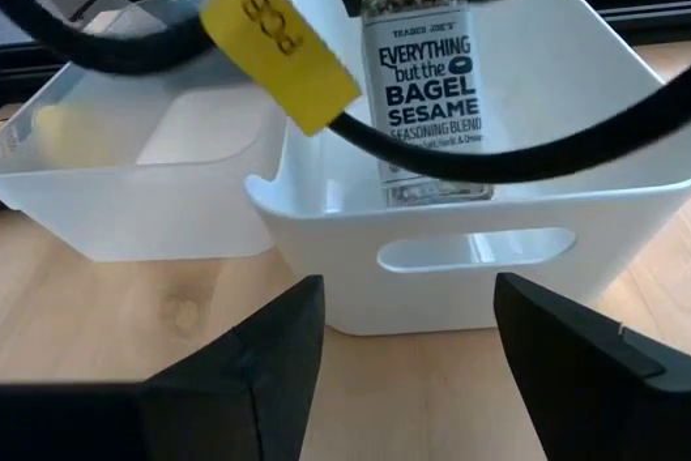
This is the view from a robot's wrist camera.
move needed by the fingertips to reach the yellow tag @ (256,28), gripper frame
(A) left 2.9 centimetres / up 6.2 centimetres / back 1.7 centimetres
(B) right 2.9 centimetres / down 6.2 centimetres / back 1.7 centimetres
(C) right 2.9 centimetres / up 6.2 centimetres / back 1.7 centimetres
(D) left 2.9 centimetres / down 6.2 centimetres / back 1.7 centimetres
(A)
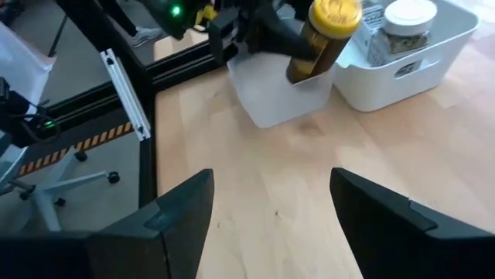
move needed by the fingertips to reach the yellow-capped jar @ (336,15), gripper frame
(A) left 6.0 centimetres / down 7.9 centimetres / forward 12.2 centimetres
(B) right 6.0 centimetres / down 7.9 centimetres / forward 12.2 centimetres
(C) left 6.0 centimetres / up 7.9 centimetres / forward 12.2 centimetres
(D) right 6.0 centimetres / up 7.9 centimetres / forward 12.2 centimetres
(D)
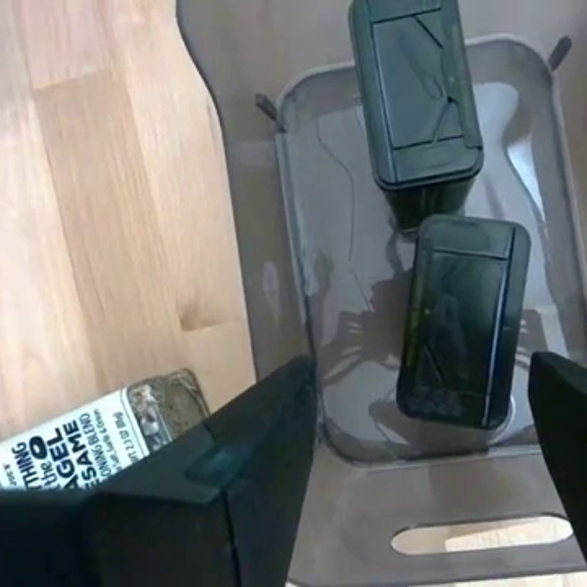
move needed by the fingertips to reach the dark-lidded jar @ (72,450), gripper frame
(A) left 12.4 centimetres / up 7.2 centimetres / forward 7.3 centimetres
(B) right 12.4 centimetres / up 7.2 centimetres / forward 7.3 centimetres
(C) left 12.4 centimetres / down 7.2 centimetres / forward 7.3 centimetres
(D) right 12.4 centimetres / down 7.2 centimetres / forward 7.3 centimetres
(C)
